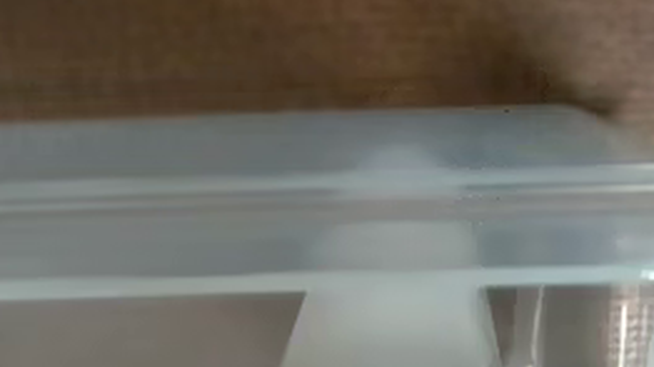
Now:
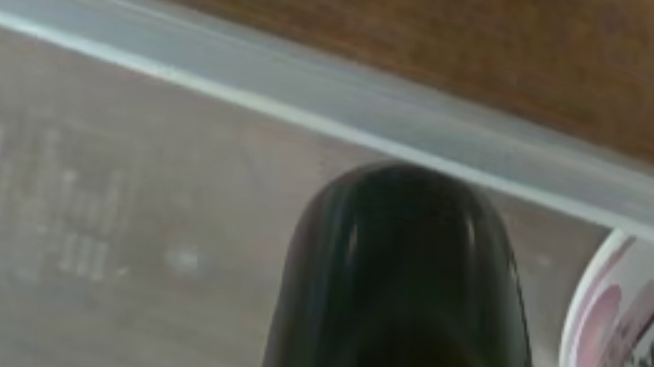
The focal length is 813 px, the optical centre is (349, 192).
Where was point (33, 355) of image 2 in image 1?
out of view
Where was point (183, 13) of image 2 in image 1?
out of view
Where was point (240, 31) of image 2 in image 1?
out of view
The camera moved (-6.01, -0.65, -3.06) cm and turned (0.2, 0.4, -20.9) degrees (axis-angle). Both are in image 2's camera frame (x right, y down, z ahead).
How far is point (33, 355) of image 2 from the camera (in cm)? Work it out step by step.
Match in image 1: out of view, so can't triangulate
Depth ≈ 21.9 cm
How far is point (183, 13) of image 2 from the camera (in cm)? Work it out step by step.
Match in image 1: out of view, so can't triangulate
Depth ≈ 19.1 cm
